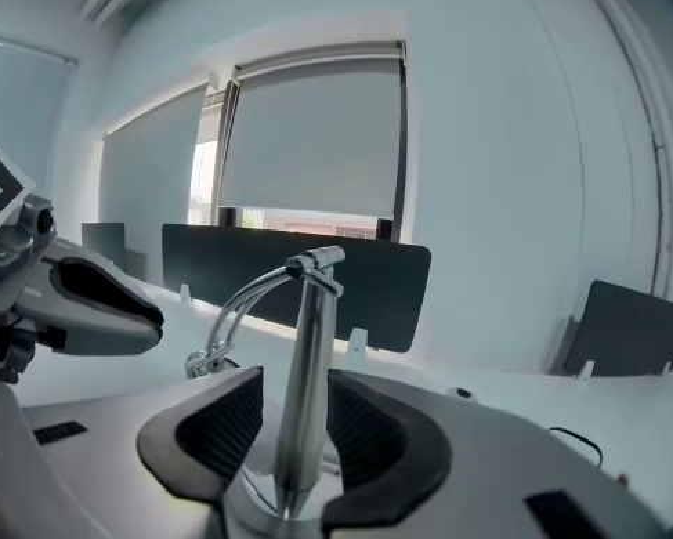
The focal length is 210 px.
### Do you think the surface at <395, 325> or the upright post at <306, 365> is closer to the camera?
the upright post at <306, 365>

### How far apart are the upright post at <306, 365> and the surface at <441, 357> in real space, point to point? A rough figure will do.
about 21 inches

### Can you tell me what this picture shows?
A robot gripper's dark-padded jaws are in front of a shiny metal stand on a white desk, with dark divider panels and windows with partly lowered roller blinds behind it.

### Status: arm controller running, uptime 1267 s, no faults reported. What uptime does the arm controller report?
1267 s

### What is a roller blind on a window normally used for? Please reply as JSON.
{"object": "roller blind", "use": "blocking sunlight and giving privacy at a window"}

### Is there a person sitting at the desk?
No, nobody is visible.

